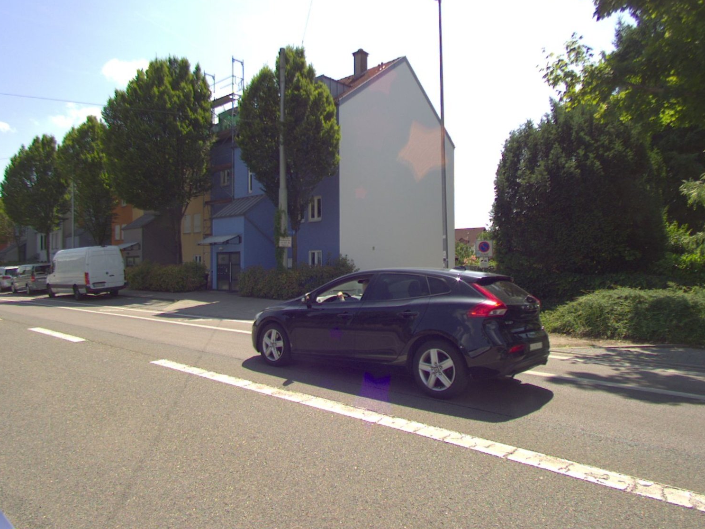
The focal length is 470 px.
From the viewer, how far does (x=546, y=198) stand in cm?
1467

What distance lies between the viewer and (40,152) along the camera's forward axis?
40.4m

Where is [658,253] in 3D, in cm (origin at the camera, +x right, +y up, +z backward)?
(936, 32, -1465)

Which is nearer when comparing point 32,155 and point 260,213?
point 260,213

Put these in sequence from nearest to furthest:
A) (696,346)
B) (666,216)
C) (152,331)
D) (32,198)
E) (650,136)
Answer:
(696,346)
(152,331)
(650,136)
(666,216)
(32,198)

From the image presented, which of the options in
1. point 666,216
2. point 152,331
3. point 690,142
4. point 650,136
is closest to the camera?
point 152,331

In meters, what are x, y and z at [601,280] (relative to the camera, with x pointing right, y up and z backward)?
(7.34, -0.45, -14.08)

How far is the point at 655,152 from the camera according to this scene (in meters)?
15.4

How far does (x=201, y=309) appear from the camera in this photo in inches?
713

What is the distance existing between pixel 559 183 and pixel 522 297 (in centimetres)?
1090

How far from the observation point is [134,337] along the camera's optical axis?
988cm

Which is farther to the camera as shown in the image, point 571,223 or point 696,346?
point 571,223

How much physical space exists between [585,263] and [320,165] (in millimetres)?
10754

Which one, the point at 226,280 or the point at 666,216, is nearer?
the point at 666,216

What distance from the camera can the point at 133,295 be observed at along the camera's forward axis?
83.6 ft

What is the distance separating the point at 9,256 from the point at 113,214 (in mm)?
22636

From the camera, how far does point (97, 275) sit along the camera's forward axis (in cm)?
2317

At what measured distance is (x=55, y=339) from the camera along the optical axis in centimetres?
939

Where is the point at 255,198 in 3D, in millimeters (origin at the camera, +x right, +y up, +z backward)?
(-5281, 3448, -25481)

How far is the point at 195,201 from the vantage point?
31.5 meters

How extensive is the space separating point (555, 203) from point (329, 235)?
11756 millimetres

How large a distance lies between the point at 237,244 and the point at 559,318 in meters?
21.5

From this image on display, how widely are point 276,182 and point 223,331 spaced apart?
11223 millimetres
